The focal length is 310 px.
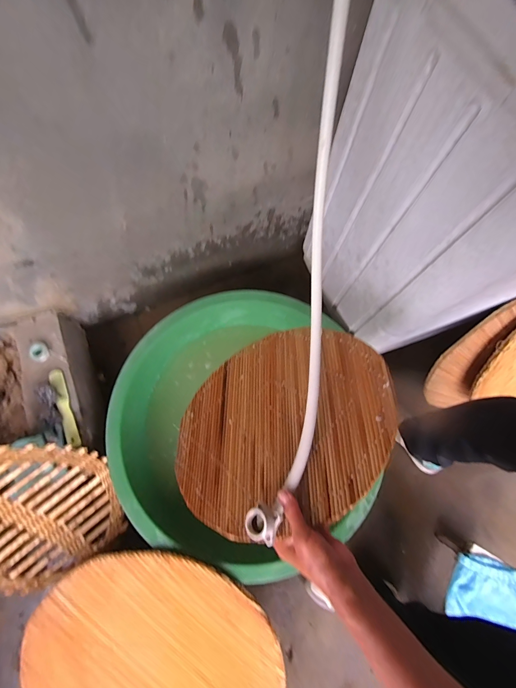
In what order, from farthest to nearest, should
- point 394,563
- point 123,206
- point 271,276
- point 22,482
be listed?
point 271,276 → point 394,563 → point 22,482 → point 123,206

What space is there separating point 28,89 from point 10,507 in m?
0.879

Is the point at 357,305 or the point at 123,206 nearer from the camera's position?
the point at 123,206

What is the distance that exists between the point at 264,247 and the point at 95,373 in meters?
0.695

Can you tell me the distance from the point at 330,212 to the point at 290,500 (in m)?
0.663

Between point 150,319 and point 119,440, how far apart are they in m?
0.466

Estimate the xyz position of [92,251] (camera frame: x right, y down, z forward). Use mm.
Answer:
(-408, -228, 758)

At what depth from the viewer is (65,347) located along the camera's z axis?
893 mm

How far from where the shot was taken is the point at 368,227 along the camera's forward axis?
668 millimetres

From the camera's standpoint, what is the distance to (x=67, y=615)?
747 mm

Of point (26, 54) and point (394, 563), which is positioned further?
point (394, 563)

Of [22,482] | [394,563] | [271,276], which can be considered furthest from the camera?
[271,276]

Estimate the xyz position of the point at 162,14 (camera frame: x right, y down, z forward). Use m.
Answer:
(-0.130, -0.447, 0.418)

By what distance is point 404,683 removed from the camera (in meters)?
0.285

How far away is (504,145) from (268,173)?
0.480m

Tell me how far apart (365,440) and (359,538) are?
0.662 m

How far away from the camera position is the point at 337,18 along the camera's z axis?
0.334m

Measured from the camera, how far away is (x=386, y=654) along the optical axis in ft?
0.985

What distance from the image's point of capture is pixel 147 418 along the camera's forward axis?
90.4cm

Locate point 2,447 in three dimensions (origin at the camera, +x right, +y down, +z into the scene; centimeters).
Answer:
(-57.0, 23.2, 68.8)

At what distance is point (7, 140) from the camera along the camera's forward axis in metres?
0.485

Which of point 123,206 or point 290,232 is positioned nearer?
point 123,206

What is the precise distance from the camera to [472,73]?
1.195ft
